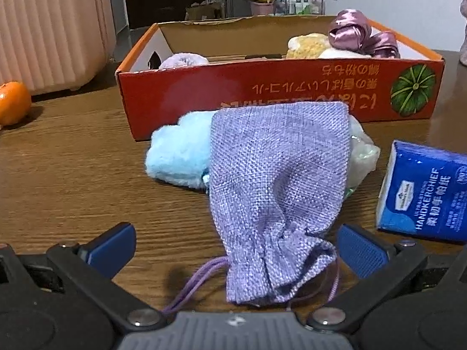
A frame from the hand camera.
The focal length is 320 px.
Is it wrong to say that the lilac drawstring pouch sits left of the mauve satin scrunchie from the camera's point of view?
no

Going from the bottom of the image toward the top, which do you get to later: the mauve satin scrunchie or the lilac drawstring pouch?
the mauve satin scrunchie

If the mauve satin scrunchie slid sideways at a constant speed, which way, left or right, would get it out of the photo sooner?
right

Going from the top of the image toward the bottom, which do you get to later: the blue handkerchief tissue pack or the mauve satin scrunchie?
the blue handkerchief tissue pack

After a horizontal mirror of the image, is the lilac drawstring pouch found to the right or left of the blue handkerchief tissue pack?
right

If this photo were flipped vertically, which side would the pink ribbed case at (23, 12) be on, left or right?
left

